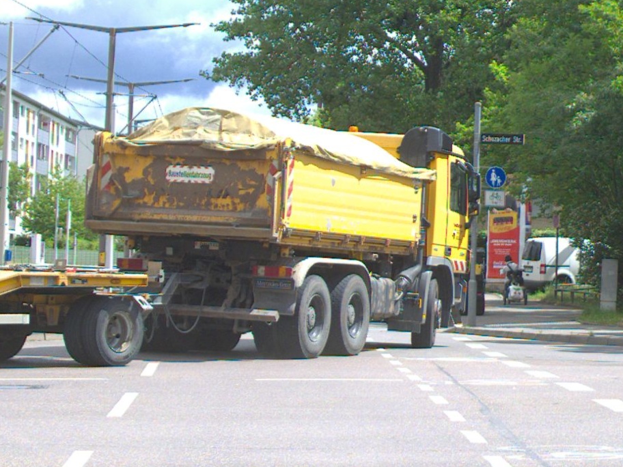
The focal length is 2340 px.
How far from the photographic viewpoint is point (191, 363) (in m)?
26.9

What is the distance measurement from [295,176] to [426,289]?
5422mm

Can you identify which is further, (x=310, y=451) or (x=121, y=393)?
(x=121, y=393)

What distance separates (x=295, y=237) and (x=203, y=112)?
1.98 meters

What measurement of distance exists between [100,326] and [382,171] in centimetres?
594

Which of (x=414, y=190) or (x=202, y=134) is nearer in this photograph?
(x=202, y=134)

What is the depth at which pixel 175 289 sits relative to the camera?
28117 mm

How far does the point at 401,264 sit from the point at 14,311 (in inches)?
292

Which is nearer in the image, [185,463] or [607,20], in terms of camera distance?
[185,463]

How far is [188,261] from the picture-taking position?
29.2m

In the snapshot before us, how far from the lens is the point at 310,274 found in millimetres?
28777

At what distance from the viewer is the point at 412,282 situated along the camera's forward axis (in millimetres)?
32177

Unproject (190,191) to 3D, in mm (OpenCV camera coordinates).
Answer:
(-1466, -505, 28562)

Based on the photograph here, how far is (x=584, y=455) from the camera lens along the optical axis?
1563 cm

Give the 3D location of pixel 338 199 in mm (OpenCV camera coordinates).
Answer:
(341, -420, 29280)

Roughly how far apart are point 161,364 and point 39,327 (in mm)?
1468

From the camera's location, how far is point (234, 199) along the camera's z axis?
92.9 ft

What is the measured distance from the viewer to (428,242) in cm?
3217

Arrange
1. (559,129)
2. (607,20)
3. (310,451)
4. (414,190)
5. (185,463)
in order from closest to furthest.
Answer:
(185,463) → (310,451) → (414,190) → (559,129) → (607,20)

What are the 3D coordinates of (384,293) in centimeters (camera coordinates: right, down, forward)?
(98, 80, 3124)

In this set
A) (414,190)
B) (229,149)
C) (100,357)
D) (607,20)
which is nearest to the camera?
(100,357)

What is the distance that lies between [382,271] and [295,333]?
3.41 metres

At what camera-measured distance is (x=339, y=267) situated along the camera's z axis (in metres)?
30.7
